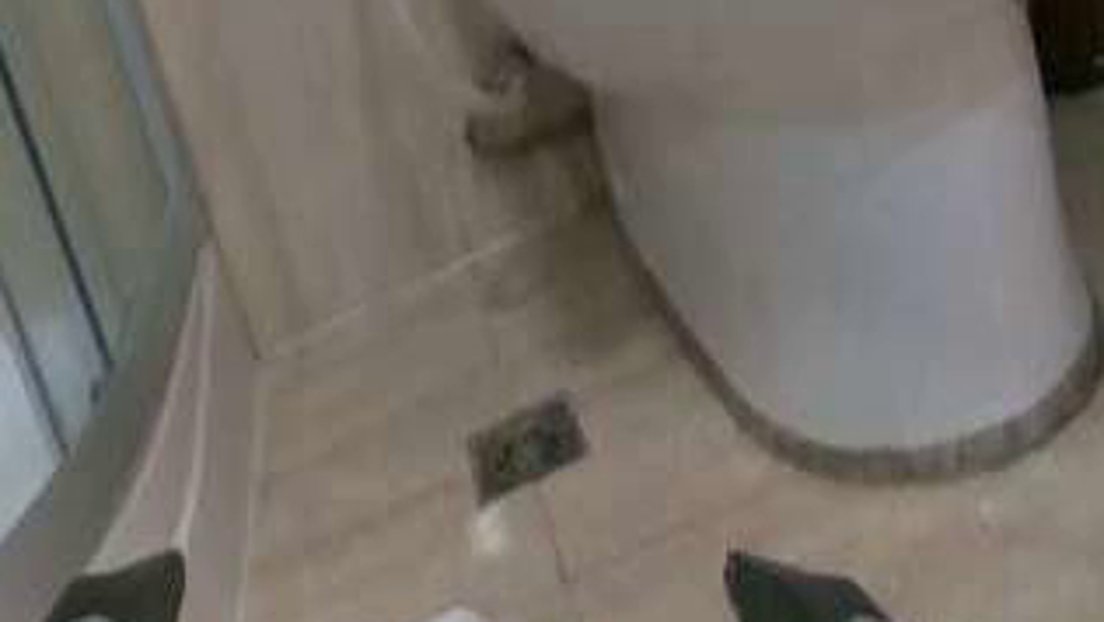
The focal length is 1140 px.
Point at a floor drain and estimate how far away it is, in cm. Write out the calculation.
Location: (539, 438)
Endpoints: (474, 471), (578, 423)
Size in pixels = √((578 − 474)² + (471 − 423)²) = 115 px
Actual size ≈ 9.9 cm
Distance from the camera = focal length × actual size / size in pixels = 1140 × 9.9 / 115 = 98.1 cm
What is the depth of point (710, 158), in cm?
81.3
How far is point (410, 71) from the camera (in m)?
1.29
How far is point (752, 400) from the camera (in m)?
0.89
